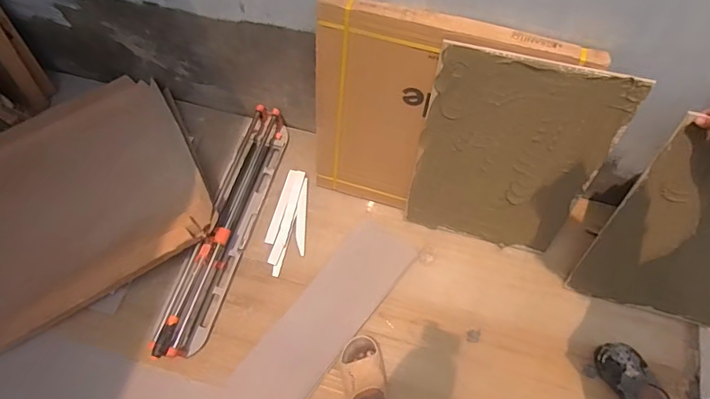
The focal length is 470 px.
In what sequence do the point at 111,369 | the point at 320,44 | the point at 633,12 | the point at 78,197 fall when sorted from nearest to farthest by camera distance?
the point at 633,12 → the point at 320,44 → the point at 111,369 → the point at 78,197

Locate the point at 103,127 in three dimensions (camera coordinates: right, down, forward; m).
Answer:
(-0.801, -0.228, 1.481)

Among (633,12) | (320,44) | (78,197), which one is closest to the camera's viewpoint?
(633,12)

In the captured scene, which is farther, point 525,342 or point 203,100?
point 203,100

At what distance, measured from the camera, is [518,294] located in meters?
1.277

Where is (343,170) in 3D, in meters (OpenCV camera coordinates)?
(-0.032, -0.082, 1.339)

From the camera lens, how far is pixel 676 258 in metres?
1.094

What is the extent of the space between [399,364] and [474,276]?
0.314m

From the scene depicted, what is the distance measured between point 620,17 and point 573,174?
14.46 inches

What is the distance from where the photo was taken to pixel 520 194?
1.177m

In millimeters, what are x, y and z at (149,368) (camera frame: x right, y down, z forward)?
(-522, 429, 1182)

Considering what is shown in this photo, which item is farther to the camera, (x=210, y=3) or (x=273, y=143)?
(x=273, y=143)

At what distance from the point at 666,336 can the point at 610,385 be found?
213mm

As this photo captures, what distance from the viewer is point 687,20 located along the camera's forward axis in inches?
31.62

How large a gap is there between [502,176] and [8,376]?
4.660ft

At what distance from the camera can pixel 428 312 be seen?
1268mm

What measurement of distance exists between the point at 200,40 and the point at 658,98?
112.3 cm

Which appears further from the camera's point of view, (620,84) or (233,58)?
(233,58)

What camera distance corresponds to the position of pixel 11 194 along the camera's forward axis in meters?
1.404

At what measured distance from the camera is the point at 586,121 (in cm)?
98.1

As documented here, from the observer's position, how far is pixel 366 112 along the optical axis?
115.7 centimetres

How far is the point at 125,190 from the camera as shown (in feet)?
4.579

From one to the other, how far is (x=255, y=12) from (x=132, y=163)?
626mm
